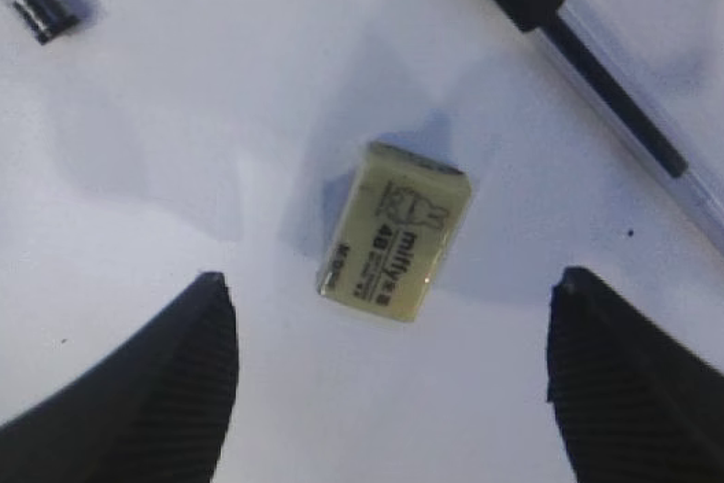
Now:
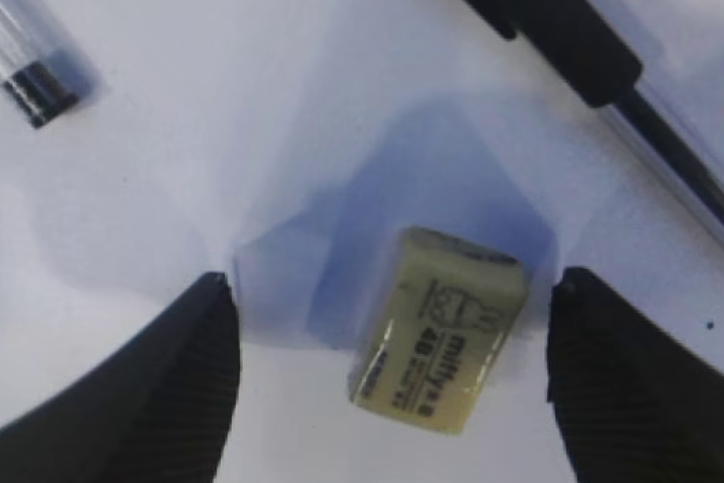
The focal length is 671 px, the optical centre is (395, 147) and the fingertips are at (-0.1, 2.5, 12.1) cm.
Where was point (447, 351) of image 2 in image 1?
[401, 246]
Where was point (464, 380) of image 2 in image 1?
[416, 272]
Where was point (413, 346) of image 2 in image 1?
[371, 241]
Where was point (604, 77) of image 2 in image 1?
[532, 5]
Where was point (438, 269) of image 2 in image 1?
[393, 172]
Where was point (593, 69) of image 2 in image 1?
out of view
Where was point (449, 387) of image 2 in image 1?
[403, 279]
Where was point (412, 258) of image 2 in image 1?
[370, 163]
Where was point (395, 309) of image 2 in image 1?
[355, 208]
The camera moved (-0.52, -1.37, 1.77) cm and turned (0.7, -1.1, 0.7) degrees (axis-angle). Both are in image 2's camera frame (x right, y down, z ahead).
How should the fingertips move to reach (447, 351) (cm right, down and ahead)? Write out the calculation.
In image 1: (401, 246)
Lens distortion: small
Corrected for the turn = (401, 246) rotated by (-0.7, 1.1, -0.7) degrees = (415, 254)
Parallax in y = 254 - 351 = -97 px
Pixels from centre = 254 - 147 = 107 px
Depth = (focal length * move down - pixels from centre * move ahead) / parallax = (671 * (-1.37) - 107 * 1.77) / (-97) = (-919.27 - 189.39) / (-97) = -1108.66 / (-97) = 11.4 cm
Right of the camera = (x - centre x) * depth / focal length = (447 - 395) * 11.4 / 671 = 0.9 cm
Down from the camera = (y - centre y) * depth / focal length = (351 - 147) * 11.4 / 671 = 3.5 cm
From the fingertips = (right, down, depth) - fingertips = (0.9, 3.5, 11.4) - (-0.1, 2.5, 12.1) = (1.0, 1.0, -0.7) cm
Is that point where the fingertips would close? yes
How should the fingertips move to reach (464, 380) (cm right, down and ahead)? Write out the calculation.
In image 1: (416, 272)
Lens distortion: small
Corrected for the turn = (416, 272) rotated by (-0.7, 1.1, -0.7) degrees = (431, 280)
Parallax in y = 280 - 380 = -100 px
Pixels from centre = 280 - 147 = 133 px
Depth = (focal length * move down - pixels from centre * move ahead) / parallax = (671 * (-1.37) - 133 * 1.77) / (-100) = (-919.27 - 235.41) / (-100) = -1154.68 / (-100) = 11.5 cm
Right of the camera = (x - centre x) * depth / focal length = (464 - 395) * 11.5 / 671 = 1.2 cm
Down from the camera = (y - centre y) * depth / focal length = (380 - 147) * 11.5 / 671 = 4.0 cm
From the fingertips = (right, down, depth) - fingertips = (1.2, 4.0, 11.5) - (-0.1, 2.5, 12.1) = (1.3, 1.5, -0.6) cm
Is that point where the fingertips would close? maybe
